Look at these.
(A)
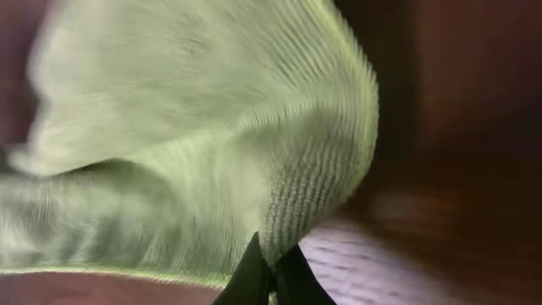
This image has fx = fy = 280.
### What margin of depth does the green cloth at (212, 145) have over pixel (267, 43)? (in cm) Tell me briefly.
Just about 2.8 centimeters.

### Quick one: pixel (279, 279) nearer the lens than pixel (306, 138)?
Yes.

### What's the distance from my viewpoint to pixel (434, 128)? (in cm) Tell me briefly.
I'd estimate 9.2 centimeters.

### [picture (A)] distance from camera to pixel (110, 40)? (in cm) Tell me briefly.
Roughly 18.0 centimeters from the viewpoint.

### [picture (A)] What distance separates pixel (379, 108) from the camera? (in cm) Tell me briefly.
10.1 centimeters, roughly.

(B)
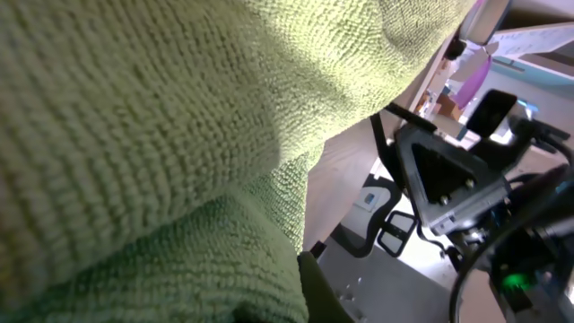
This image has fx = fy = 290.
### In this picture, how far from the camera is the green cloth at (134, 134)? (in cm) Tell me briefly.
Its depth is about 5.7 centimeters.

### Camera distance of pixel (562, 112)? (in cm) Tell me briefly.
It's 241.7 centimeters away.

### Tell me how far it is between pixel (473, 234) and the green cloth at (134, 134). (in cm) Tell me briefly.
It comes to 29.5 centimeters.

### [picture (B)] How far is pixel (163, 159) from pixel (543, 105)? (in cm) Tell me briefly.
Roughly 328.2 centimeters in a straight line.

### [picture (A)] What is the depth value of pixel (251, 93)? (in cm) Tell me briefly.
Estimated at 12.4 centimeters.

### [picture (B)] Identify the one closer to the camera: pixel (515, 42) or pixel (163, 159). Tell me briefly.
The nearer one is pixel (163, 159).

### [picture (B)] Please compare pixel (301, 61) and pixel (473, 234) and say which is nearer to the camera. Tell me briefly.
Pixel (301, 61), I think.

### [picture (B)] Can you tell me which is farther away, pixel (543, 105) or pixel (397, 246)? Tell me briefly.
My answer is pixel (543, 105).

